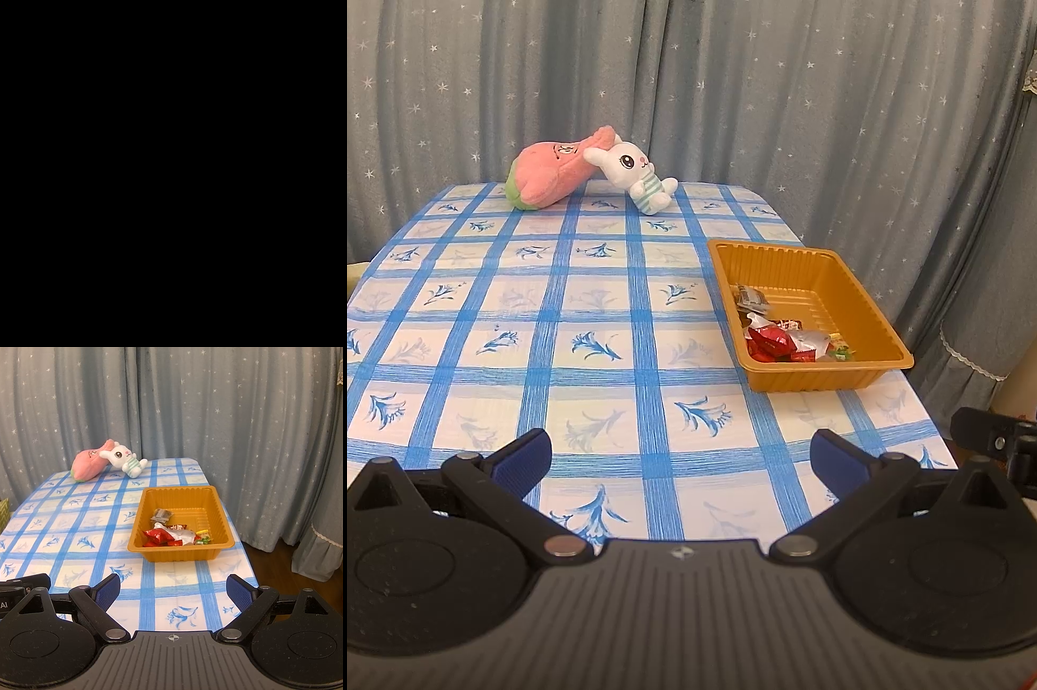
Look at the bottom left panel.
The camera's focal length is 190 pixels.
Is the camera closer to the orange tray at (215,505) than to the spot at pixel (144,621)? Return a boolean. False
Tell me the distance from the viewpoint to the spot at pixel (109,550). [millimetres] 462 mm
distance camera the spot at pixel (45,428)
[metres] 0.838 m
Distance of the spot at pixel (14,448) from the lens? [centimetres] 84.5 cm
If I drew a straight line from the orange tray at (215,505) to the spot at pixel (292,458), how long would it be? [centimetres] 84.0 cm
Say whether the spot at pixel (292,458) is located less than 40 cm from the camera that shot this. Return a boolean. False
